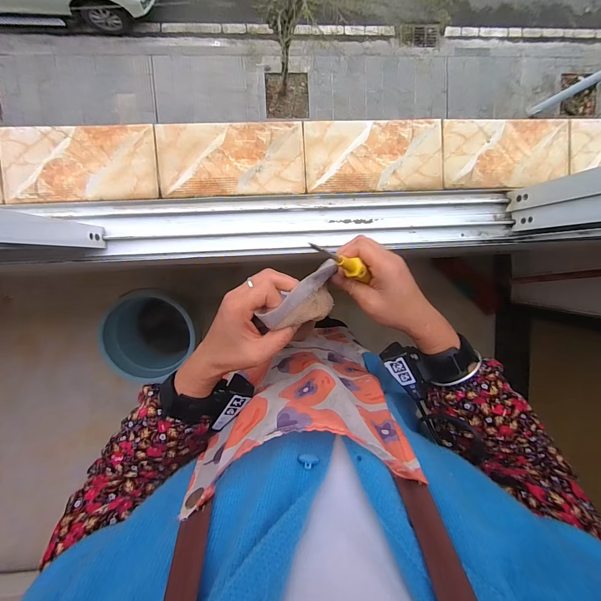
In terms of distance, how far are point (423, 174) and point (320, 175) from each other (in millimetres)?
145

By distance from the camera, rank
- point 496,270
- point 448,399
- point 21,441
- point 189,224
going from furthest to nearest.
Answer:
point 21,441 → point 496,270 → point 189,224 → point 448,399

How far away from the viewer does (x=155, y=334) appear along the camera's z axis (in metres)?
1.302

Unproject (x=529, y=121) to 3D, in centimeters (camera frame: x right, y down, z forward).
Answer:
(32.5, -25.4, 44.4)

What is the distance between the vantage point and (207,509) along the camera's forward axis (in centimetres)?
21.3

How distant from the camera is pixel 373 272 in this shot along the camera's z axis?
12.78 inches

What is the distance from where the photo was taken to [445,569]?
16.8 cm

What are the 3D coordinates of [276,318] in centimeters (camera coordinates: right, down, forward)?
(-2.3, 1.7, 29.3)

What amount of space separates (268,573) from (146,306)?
1.256 meters

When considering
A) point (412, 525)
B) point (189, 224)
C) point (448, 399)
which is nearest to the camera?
point (412, 525)

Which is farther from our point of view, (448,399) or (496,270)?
(496,270)

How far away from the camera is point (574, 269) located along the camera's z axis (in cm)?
107.6

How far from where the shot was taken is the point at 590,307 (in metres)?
1.142

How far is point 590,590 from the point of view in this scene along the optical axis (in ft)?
0.548

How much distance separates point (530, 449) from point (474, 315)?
3.974 feet

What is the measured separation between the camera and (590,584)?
0.170 metres

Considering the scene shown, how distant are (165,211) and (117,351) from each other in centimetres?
91.4

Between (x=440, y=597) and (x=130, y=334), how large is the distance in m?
1.267

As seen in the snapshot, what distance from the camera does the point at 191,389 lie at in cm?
32.3

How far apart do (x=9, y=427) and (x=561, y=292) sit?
8.225 ft

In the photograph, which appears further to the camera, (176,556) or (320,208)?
(320,208)

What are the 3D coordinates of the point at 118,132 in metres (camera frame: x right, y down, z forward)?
(-0.238, -0.219, 0.408)

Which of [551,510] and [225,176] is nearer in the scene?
[551,510]
